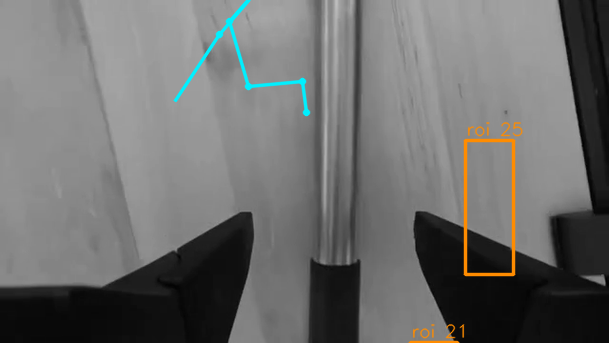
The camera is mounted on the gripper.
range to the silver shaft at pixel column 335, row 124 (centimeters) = 12.2
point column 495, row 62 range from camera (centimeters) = 13.4
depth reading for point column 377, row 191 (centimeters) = 13.3
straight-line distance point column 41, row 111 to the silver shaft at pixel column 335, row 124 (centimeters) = 12.3
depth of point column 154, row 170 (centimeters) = 13.0
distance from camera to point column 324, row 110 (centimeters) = 12.2
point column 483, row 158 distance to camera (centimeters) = 13.5
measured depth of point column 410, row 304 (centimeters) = 13.5
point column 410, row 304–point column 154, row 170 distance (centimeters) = 12.5
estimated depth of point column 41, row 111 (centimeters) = 12.8
